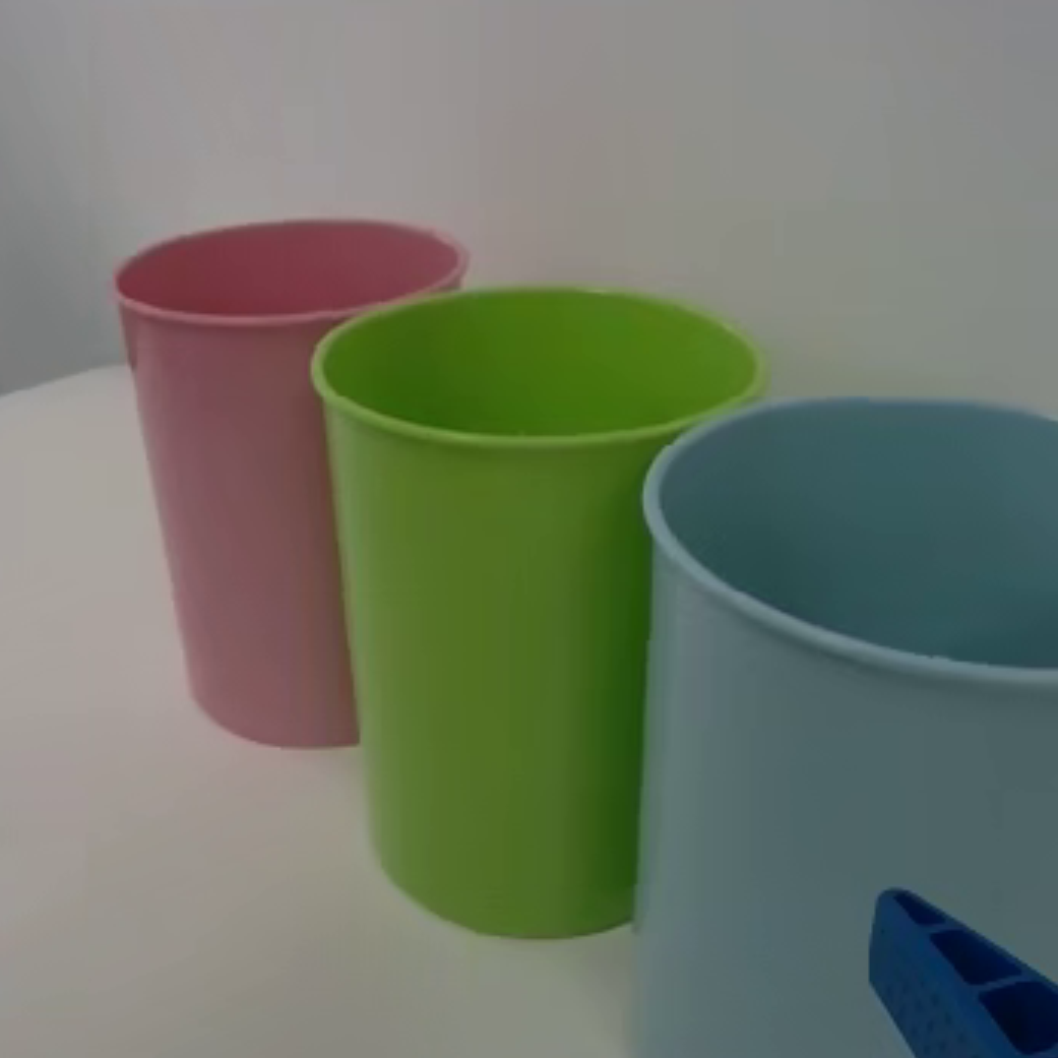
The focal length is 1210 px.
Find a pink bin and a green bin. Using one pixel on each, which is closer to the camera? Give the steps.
Pink bin: pixel (260, 504), depth ≈ 52.3 cm
Green bin: pixel (504, 623), depth ≈ 40.5 cm
Compare the depths: 40.5 < 52.3
Closer to the camera: green bin
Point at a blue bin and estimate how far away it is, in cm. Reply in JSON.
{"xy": [870, 836], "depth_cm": 29.0}
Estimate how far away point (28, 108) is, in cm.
105.9
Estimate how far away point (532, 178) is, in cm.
62.4
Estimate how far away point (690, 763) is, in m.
0.327
